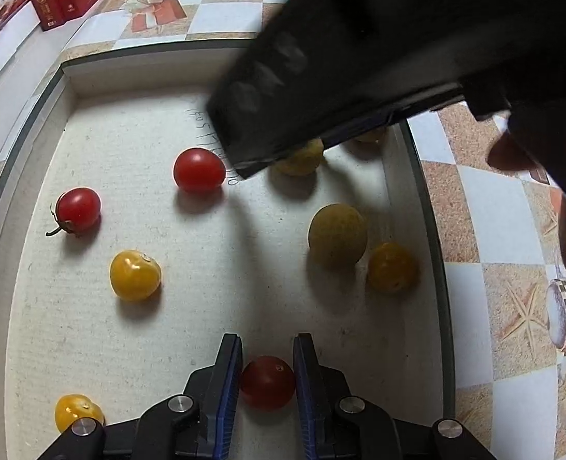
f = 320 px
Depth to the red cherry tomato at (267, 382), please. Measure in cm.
About 10.1 cm.
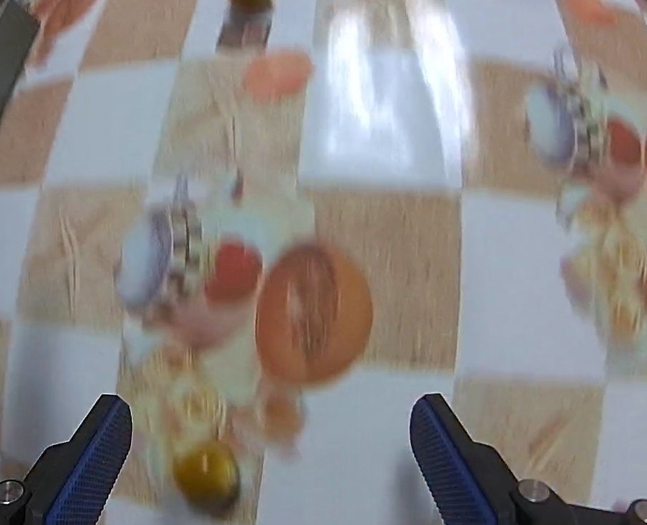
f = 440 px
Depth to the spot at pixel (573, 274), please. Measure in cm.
About 15.0 cm.
